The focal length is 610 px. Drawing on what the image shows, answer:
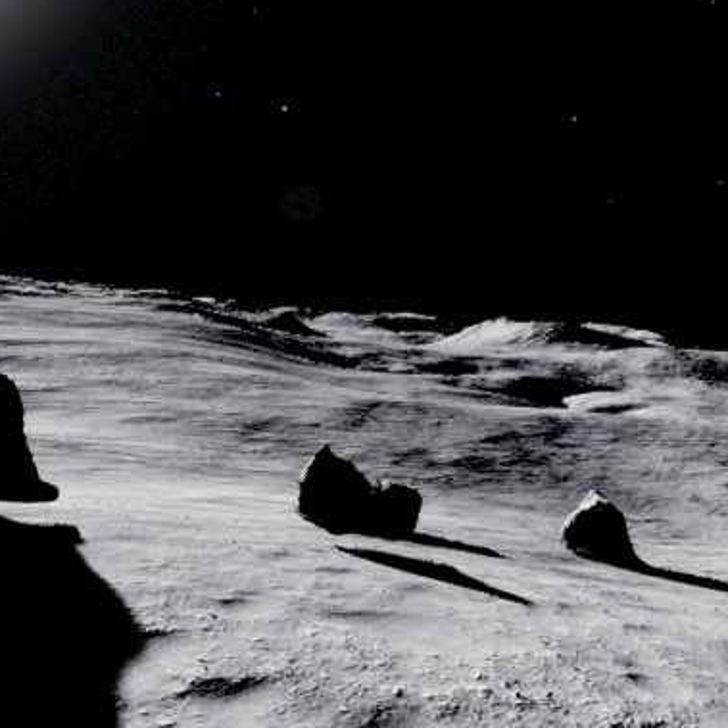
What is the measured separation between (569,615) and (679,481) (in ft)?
138

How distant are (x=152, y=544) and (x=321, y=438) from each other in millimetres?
36229

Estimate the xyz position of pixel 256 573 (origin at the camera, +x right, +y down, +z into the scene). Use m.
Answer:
(-1.28, 2.59, 8.16)

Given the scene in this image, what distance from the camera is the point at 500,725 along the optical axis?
15.5 feet

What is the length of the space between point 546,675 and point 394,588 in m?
2.83

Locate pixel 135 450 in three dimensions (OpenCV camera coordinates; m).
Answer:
(-10.90, 4.12, 31.76)

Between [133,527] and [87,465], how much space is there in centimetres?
1653

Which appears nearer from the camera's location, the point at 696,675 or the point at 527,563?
the point at 696,675

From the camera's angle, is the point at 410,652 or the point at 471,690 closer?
the point at 471,690

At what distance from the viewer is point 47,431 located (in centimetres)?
3501

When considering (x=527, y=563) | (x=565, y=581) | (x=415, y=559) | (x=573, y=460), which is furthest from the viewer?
(x=573, y=460)

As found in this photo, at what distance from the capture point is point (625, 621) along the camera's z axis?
8.50 meters

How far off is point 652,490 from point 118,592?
41.9 meters

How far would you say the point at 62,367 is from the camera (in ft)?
231

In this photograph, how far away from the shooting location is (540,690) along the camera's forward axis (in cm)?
545

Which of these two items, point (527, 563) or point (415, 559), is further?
point (527, 563)

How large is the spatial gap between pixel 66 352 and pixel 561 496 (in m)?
66.9

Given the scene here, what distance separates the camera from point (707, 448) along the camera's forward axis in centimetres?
5617

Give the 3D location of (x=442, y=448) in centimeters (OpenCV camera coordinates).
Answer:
(614, 634, 4675)

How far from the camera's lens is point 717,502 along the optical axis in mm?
39980

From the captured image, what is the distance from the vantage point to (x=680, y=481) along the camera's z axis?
146 ft

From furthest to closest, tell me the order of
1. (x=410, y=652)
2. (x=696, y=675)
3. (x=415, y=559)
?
(x=415, y=559) > (x=696, y=675) > (x=410, y=652)

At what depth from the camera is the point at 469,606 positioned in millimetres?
8040
